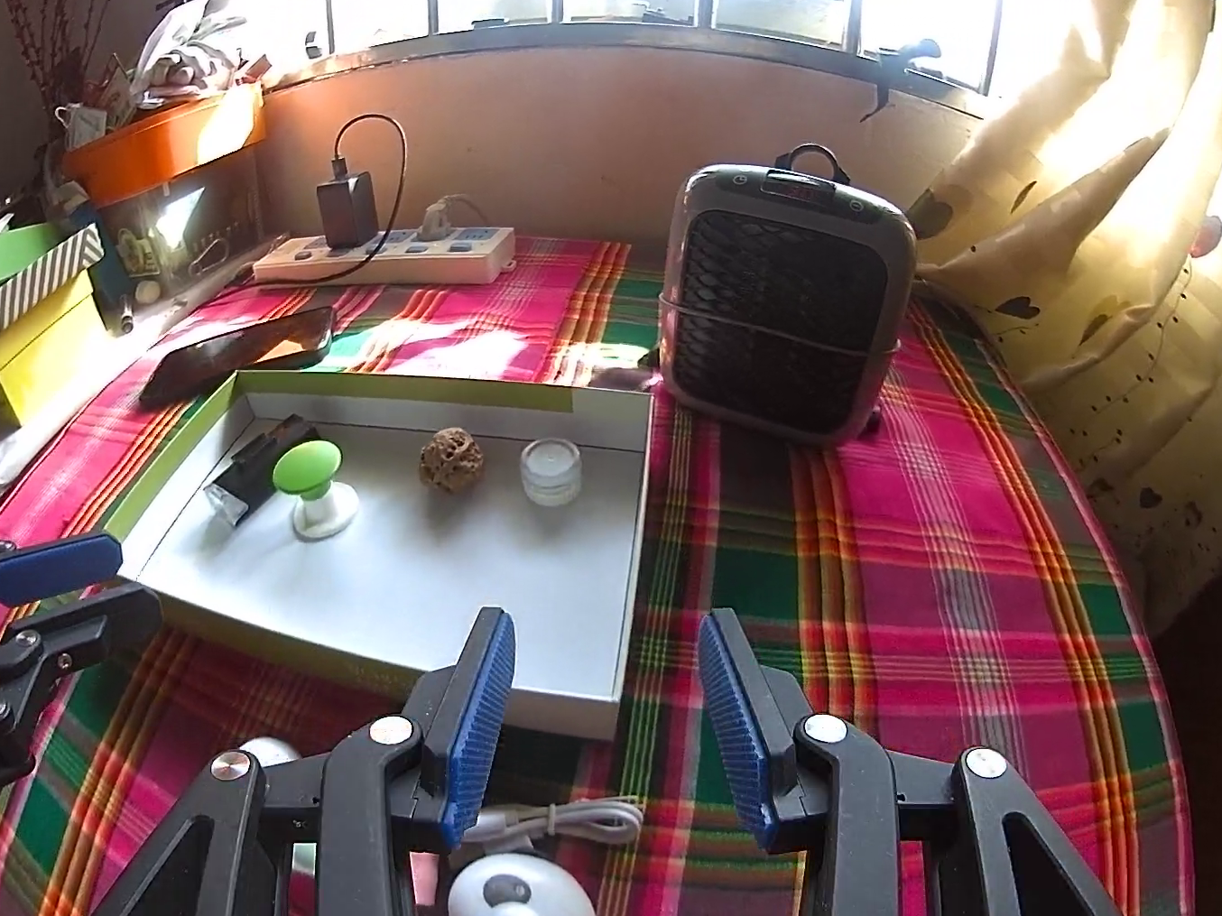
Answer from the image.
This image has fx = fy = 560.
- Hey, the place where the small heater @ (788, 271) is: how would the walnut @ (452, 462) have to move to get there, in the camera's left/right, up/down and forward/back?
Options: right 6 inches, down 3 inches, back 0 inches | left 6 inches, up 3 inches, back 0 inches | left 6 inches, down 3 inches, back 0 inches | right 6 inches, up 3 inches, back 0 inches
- right 6 inches, up 3 inches, back 0 inches
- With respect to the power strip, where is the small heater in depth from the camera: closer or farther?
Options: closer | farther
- closer
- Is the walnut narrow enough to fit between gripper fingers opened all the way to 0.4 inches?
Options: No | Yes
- No
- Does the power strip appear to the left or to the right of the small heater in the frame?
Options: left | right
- left
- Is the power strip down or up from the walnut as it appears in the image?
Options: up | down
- up
